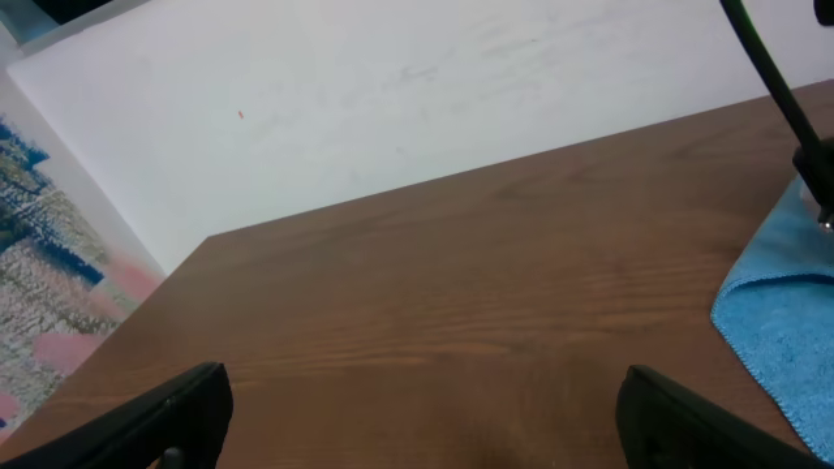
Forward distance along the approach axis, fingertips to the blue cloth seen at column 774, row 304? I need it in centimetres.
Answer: 15.3cm
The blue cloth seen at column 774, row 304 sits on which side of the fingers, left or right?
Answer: right
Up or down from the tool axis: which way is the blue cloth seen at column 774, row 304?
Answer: down
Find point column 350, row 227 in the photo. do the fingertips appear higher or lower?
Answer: lower
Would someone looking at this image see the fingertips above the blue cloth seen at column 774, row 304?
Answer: no
